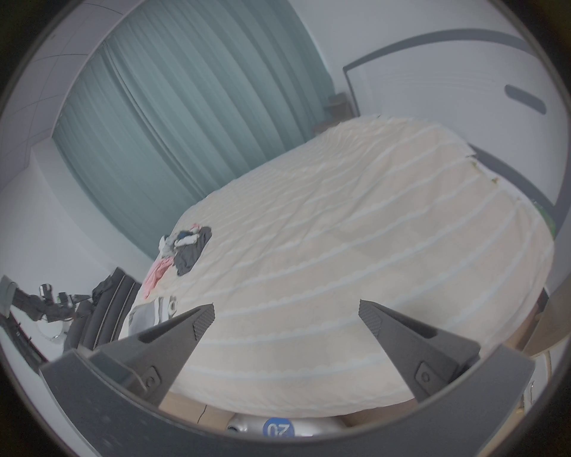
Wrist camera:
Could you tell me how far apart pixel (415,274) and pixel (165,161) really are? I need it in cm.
The distance of pixel (415,274) from pixel (165,161) is about 204.4 centimeters.
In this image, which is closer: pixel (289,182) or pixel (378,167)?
Checking pixel (289,182) against pixel (378,167), the one with less depth is pixel (378,167).
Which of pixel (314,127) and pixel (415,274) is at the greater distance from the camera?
Between pixel (314,127) and pixel (415,274), the more distant from the lens is pixel (314,127).
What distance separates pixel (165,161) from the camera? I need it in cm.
The range from the camera to pixel (165,161) is 130.7 centimeters.
